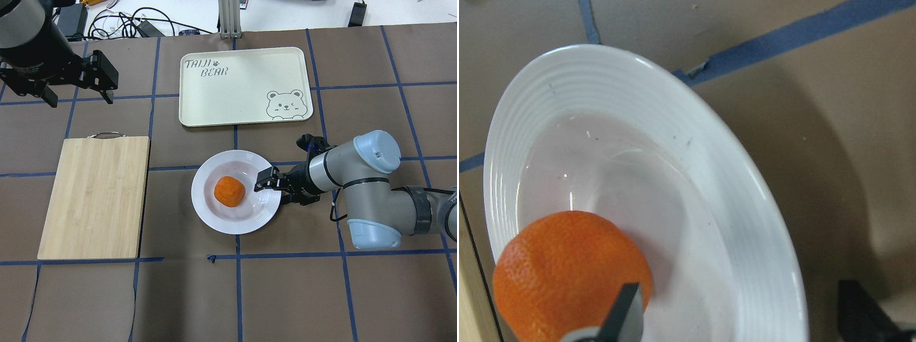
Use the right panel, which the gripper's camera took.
### I need the distance between the fingertips and the orange at (569, 279). Measure in inches. Just the number.
3.0

### Relative to the gripper, where exactly is the plate at (717, 178): left/right, above/below, ahead/behind? Measure in inches.
0.4 left, then 2.1 up, then 0.6 back

